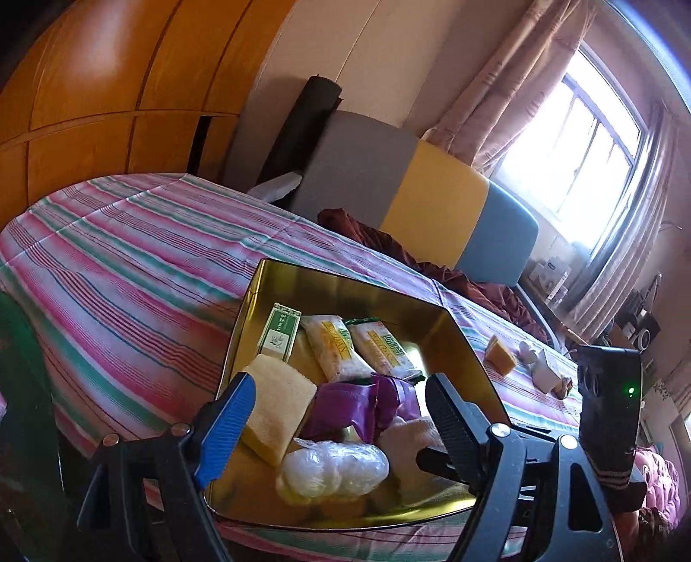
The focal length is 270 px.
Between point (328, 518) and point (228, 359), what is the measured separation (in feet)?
0.48

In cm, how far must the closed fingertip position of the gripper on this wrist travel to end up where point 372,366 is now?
16.2

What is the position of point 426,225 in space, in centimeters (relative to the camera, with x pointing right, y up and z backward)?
(36.3, 32.3, -104.4)

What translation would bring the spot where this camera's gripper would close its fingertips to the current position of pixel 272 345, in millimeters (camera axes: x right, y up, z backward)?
(-60, -3, -100)

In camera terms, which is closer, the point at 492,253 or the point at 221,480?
the point at 221,480

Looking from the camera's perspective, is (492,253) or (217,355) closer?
(217,355)

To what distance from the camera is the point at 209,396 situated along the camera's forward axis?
198mm

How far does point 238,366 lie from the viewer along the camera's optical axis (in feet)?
0.77

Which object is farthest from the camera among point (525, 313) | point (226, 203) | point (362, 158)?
point (362, 158)

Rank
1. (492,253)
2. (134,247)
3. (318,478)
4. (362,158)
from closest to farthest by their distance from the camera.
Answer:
(318,478)
(134,247)
(362,158)
(492,253)

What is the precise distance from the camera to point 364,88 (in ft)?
3.23

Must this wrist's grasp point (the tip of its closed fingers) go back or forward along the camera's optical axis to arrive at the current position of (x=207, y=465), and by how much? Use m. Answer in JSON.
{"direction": "back", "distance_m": 0.064}

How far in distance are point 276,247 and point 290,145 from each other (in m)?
0.82

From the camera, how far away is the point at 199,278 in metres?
0.31

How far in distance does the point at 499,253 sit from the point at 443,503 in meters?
1.18

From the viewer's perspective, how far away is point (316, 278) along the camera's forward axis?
332 mm

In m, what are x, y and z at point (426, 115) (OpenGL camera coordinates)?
(0.423, 0.920, -1.022)

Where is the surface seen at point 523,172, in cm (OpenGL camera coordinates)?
(109.1, 77.0, -116.3)

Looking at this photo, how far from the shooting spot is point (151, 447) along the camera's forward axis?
6.2 centimetres

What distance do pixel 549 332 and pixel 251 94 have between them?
70.84 inches

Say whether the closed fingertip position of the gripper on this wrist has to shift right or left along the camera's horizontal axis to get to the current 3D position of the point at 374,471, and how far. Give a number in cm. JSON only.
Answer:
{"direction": "right", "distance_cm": 2.4}

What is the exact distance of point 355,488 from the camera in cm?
14.9

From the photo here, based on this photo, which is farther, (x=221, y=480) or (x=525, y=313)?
(x=525, y=313)

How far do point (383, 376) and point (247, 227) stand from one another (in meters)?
0.37

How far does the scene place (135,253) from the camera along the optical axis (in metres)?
0.29

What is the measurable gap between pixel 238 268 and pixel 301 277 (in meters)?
0.10

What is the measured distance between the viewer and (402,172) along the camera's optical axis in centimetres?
97.7
